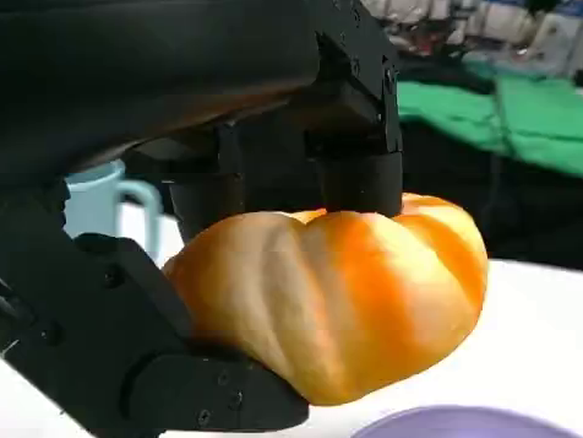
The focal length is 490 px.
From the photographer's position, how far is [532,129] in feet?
2.078

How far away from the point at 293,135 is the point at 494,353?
37.7 cm

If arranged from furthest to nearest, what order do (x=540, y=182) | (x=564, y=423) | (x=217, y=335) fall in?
(x=540, y=182) → (x=564, y=423) → (x=217, y=335)

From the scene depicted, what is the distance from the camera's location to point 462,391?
300 mm

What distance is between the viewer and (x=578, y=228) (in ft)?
2.060

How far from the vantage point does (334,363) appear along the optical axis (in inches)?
4.00

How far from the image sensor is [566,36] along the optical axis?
195.67 inches

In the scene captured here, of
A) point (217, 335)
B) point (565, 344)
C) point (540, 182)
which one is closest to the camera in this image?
point (217, 335)

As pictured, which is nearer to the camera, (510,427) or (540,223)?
(510,427)

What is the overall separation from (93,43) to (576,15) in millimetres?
6116

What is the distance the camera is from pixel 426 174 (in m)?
0.628

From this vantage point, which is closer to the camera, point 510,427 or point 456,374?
point 510,427

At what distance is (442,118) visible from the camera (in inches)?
24.35

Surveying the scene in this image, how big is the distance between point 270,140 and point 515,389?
1.372ft

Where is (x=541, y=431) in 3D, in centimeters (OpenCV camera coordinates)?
(12.9, 11.0, 23.9)

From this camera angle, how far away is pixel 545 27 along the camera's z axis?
492.4 centimetres

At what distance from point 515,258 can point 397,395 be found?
43.8cm

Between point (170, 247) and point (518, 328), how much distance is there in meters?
0.291

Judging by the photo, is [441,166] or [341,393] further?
[441,166]

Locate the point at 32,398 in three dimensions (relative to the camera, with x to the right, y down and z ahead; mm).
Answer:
(-135, 94, 262)

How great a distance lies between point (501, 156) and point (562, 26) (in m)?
5.454

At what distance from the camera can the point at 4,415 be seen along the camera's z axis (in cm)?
25.0

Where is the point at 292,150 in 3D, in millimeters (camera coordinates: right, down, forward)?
(2, -89, 624)
